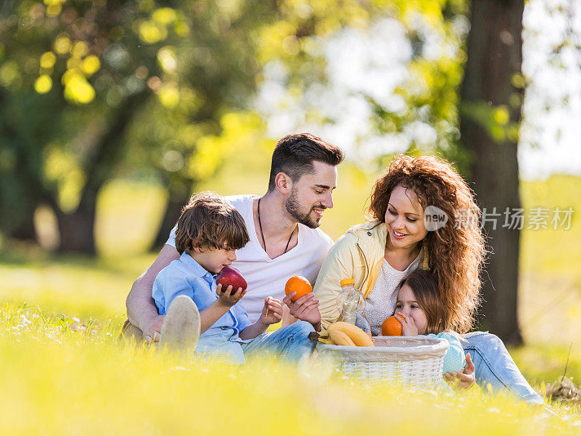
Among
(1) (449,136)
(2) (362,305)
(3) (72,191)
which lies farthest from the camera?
(3) (72,191)

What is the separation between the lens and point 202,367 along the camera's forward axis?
19.6 feet

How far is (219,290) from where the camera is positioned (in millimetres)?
6841

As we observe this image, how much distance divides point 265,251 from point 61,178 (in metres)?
23.6

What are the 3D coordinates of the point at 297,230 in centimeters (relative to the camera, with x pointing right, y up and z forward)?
(5, -9, 983)

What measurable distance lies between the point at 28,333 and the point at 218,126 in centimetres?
2405

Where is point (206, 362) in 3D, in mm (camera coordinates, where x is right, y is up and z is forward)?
(-390, -671, 6430)

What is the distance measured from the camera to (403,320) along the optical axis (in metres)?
8.66

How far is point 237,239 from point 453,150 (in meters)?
7.39

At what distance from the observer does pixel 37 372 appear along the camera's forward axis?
4988 mm

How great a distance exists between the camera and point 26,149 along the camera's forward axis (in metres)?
30.1

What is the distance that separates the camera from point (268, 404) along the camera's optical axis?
4867 millimetres

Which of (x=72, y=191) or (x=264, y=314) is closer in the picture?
(x=264, y=314)

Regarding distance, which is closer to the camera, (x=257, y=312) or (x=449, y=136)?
(x=257, y=312)

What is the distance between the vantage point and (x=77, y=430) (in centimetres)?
416

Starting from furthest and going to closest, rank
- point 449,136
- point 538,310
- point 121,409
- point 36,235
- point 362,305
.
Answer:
point 36,235
point 538,310
point 449,136
point 362,305
point 121,409

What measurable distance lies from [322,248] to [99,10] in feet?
23.0

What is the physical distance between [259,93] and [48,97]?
532cm

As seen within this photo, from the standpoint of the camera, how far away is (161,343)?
20.8 ft

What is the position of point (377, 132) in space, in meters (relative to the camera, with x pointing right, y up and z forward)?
(0.98, 0.96, 15.64)

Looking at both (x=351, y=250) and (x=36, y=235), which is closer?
(x=351, y=250)

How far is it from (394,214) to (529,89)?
22.8 ft

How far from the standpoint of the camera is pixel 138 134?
30940mm
